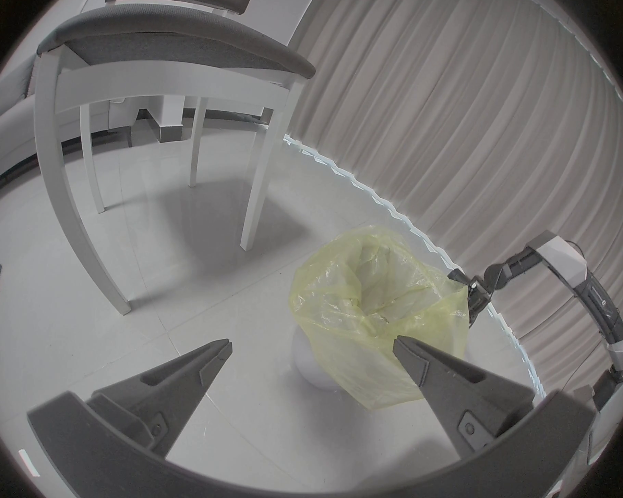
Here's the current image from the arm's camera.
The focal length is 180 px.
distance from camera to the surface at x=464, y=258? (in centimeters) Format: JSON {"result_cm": 106.2}
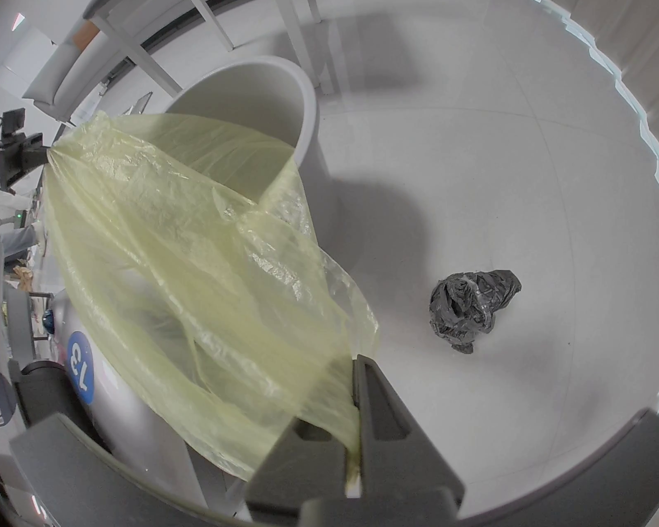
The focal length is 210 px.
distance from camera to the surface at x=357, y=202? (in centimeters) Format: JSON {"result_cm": 36.3}
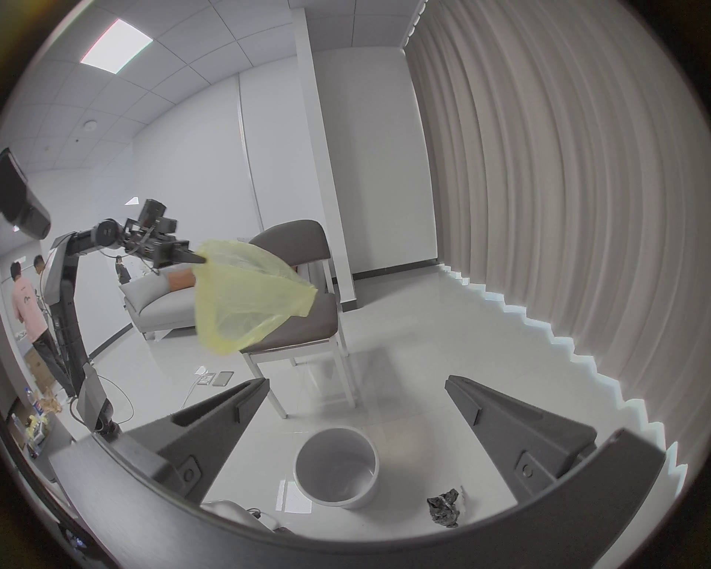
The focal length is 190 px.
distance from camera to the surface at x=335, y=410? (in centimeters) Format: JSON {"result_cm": 77.1}
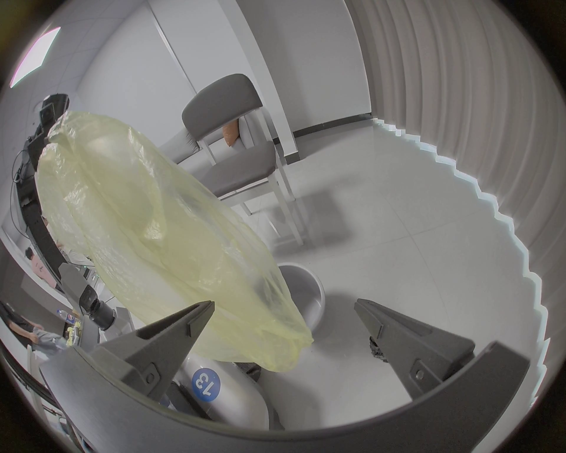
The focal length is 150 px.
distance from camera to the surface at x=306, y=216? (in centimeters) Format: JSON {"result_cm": 88.1}
